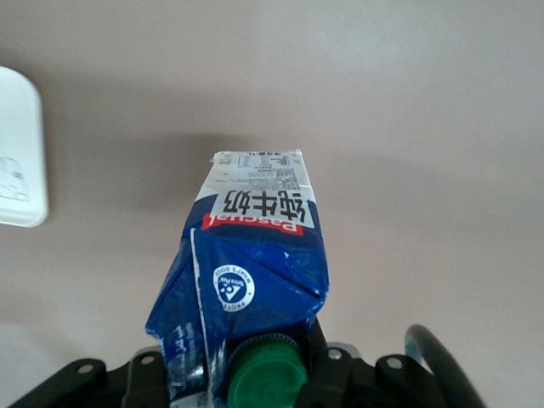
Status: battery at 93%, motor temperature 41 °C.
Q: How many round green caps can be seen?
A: There is one round green cap.
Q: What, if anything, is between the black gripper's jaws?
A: A blue and white package
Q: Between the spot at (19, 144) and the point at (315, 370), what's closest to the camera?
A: The point at (315, 370)
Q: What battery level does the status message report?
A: 93%
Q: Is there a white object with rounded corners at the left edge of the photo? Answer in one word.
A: Yes
